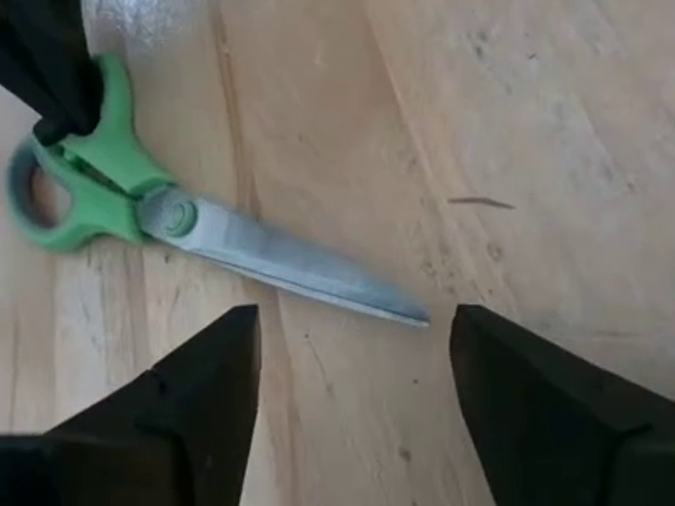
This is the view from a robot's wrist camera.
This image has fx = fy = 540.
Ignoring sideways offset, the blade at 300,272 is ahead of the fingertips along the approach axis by 2.7 centimetres.
